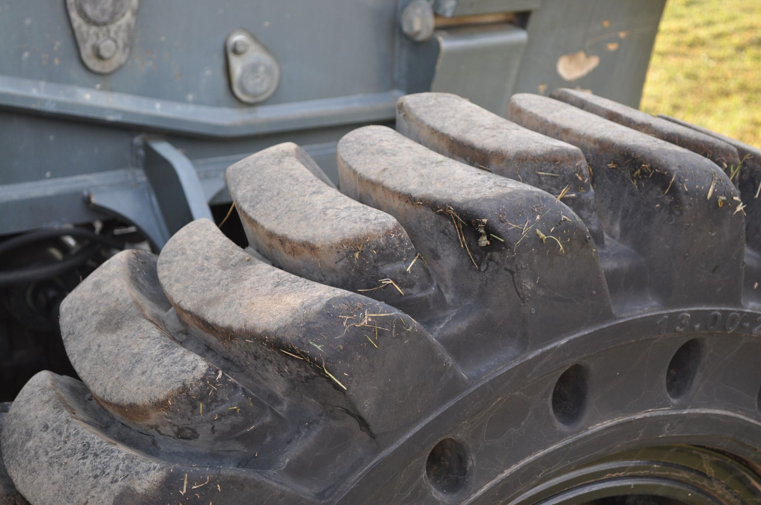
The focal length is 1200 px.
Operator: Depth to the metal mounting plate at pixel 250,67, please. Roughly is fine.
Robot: Around 1.4 meters.
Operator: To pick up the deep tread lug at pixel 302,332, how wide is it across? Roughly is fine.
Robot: Around 0.1 meters.
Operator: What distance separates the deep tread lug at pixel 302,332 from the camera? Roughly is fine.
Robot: Around 1.0 meters.
